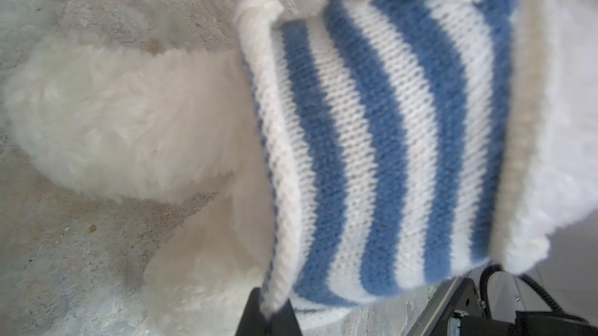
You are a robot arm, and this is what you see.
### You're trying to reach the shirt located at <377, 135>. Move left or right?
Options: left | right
right

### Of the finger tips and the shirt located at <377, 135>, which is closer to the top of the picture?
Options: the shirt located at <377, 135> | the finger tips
the shirt located at <377, 135>

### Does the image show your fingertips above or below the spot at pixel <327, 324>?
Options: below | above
above

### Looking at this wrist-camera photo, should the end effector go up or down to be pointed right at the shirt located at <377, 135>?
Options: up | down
up

